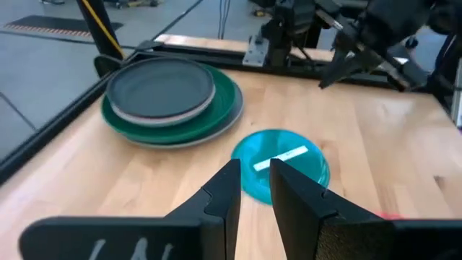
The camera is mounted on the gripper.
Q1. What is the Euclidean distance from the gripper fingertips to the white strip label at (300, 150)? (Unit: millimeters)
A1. 302 millimeters.

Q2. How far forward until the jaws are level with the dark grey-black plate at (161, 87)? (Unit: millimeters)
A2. 373 millimeters.

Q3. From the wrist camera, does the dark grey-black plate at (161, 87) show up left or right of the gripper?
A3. Left.

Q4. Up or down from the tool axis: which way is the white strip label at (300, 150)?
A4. Down.

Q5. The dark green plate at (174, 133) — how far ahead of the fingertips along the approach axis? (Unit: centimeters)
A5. 26.6 centimeters.

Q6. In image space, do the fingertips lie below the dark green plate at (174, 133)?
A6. Yes.

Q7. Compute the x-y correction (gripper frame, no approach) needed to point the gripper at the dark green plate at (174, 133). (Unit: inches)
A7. Left: 4.3 inches, down: 3.1 inches.

